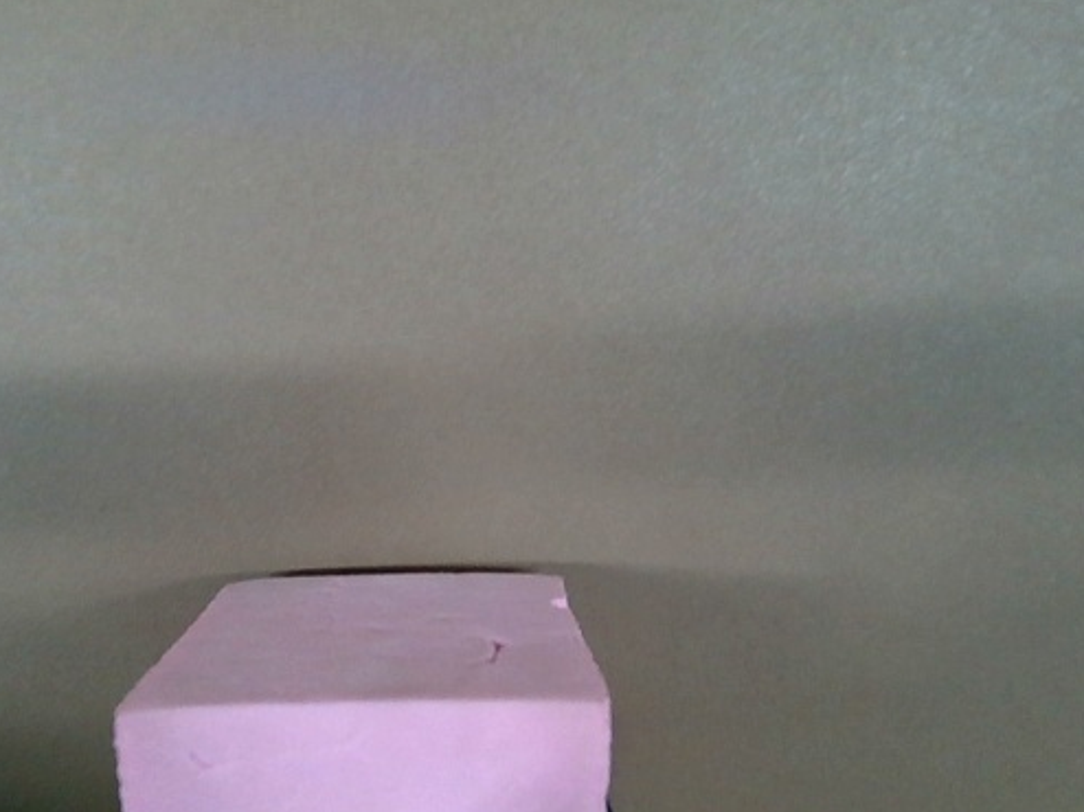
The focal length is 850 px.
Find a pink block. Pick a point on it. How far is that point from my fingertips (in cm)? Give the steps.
Where the fingertips would meet: pixel (392, 793), depth ≈ 16.4 cm
Pink block: pixel (363, 760), depth ≈ 10.8 cm
Ahead = object depth − fingertip depth = 10.8 − 16.4 = -5.6 cm
Right of the fingertips ≈ 0.0 cm
Down from the fingertips ≈ -2.5 cm
Total distance = √(ahead² + right² + down²) = √((-5.6)² + 0.0² + (-2.5)²) = 6.1 cm
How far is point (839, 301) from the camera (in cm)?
16.4
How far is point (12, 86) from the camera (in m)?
0.154
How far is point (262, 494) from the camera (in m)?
0.173
